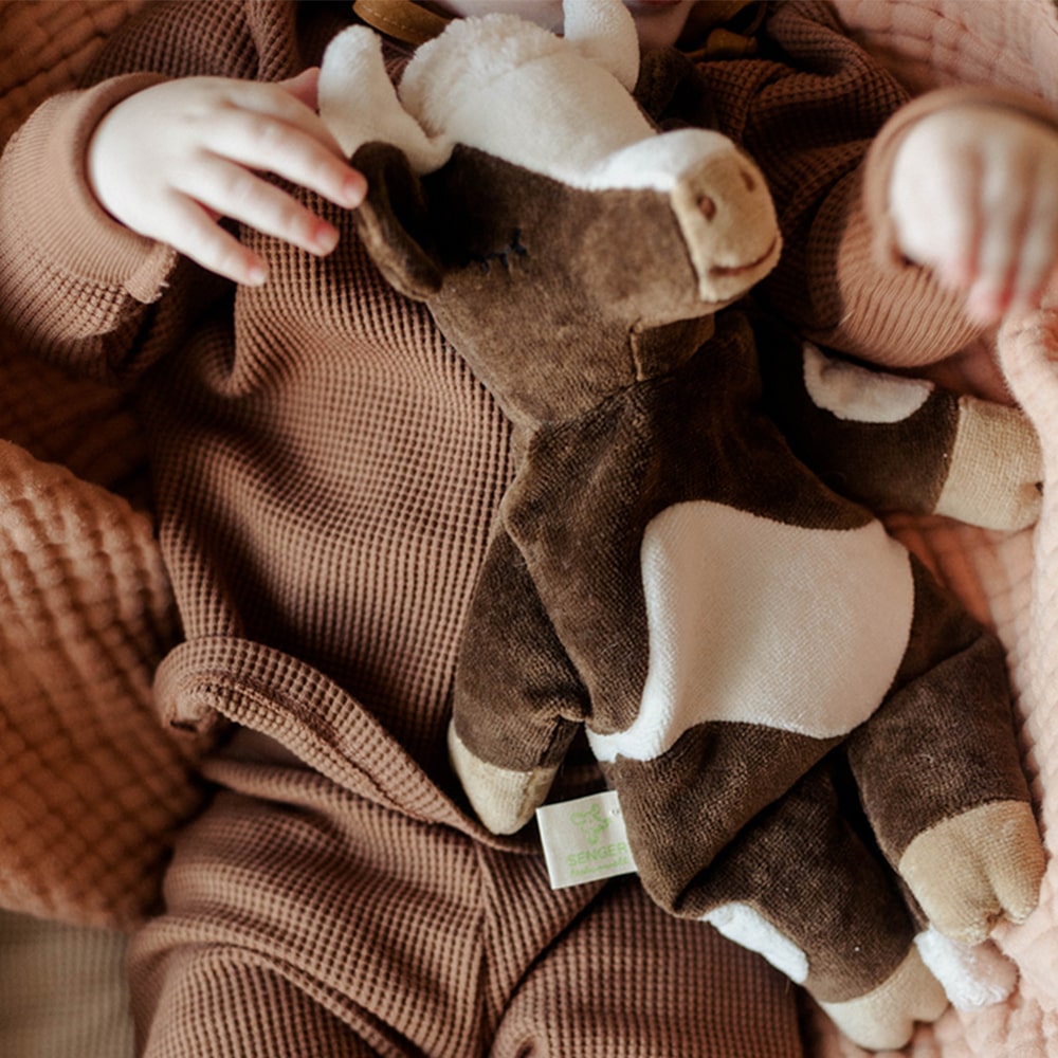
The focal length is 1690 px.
**Question:** how wide the fabric label tag at (x=584, y=840) is? Tell me briefly.
**Answer:** About 2.7 centimeters, judging by the image.

